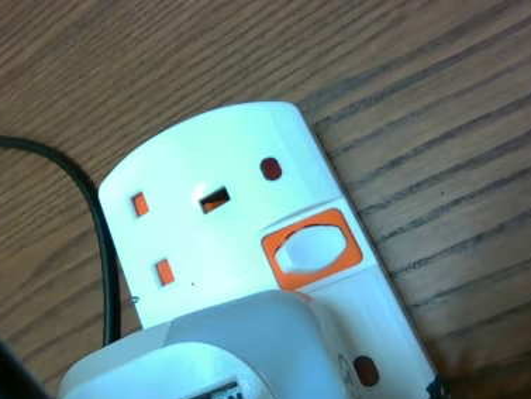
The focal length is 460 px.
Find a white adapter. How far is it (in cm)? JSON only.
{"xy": [302, 365], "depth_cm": 8.0}
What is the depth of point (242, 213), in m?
0.12
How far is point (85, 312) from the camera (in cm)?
17.5
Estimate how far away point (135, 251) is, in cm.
13.5
